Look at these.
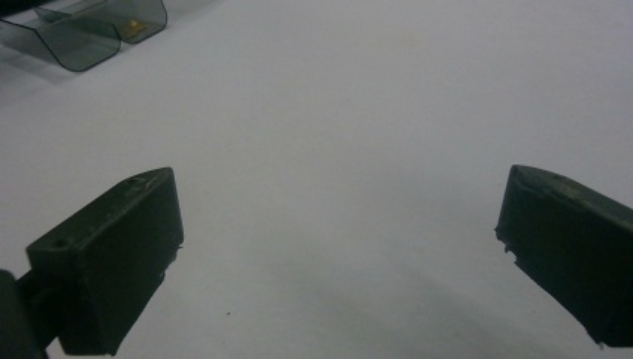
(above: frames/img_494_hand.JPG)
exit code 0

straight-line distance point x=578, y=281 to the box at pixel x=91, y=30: 37.9cm
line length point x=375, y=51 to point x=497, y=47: 8.7cm
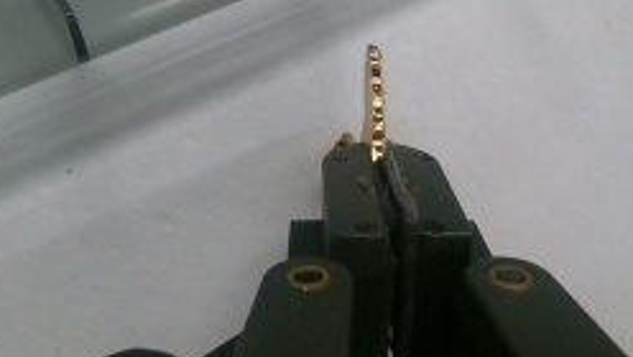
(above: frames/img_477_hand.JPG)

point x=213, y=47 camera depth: 12.7cm
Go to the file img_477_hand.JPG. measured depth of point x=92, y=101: 11.7cm
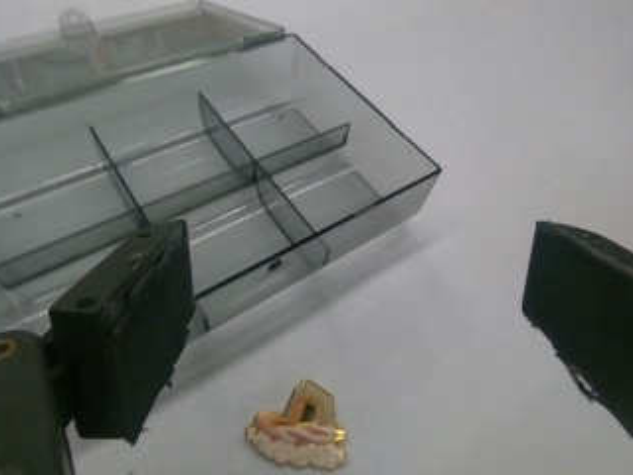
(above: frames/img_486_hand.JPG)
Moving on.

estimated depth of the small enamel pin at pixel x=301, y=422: 16.1cm
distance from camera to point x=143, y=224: 19.3cm
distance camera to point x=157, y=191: 22.0cm
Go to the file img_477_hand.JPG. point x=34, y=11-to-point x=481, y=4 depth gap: 5.8cm
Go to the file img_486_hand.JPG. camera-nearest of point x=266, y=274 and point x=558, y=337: Point x=558, y=337
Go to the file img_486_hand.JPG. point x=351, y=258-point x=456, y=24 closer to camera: Point x=351, y=258
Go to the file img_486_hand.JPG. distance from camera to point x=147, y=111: 22.5cm
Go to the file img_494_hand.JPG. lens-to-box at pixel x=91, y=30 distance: 29.4cm
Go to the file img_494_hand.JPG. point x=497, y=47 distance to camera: 23.1cm
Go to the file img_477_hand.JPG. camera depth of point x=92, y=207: 10.9cm
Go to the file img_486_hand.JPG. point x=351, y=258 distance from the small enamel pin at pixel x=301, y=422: 8.4cm
